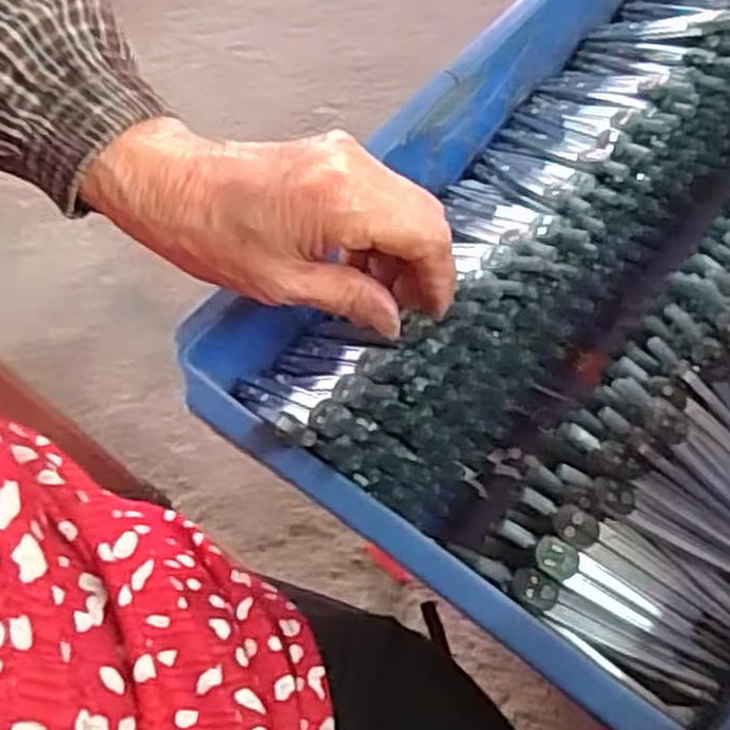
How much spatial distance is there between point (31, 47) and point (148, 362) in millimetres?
770

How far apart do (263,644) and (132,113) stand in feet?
0.709

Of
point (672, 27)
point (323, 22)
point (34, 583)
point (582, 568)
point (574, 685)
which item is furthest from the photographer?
point (323, 22)

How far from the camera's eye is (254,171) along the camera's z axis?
1.042 feet

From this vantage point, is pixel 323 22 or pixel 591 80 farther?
pixel 323 22

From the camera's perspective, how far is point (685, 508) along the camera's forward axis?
33.7 centimetres

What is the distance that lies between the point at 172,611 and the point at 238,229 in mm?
143

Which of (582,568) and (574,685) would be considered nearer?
(574,685)

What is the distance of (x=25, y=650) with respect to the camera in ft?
0.728

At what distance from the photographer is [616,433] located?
33.5 cm

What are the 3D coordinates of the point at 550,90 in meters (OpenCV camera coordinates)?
(0.111, -0.163, 0.483)

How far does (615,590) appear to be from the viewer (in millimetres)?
326

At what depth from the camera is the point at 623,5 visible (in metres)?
0.517

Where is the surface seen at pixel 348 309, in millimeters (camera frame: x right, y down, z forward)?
(-4, -23, 348)

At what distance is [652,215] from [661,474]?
152 mm

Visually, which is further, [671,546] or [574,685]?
[671,546]

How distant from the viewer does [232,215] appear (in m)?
0.315

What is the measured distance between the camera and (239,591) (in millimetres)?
386

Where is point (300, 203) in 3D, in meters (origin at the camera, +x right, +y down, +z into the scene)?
(-0.021, -0.058, 0.307)

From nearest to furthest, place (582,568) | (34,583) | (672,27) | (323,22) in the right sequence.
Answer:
1. (34,583)
2. (582,568)
3. (672,27)
4. (323,22)

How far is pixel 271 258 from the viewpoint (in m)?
0.324

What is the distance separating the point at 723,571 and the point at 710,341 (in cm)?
9.7

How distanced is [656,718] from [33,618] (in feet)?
0.647
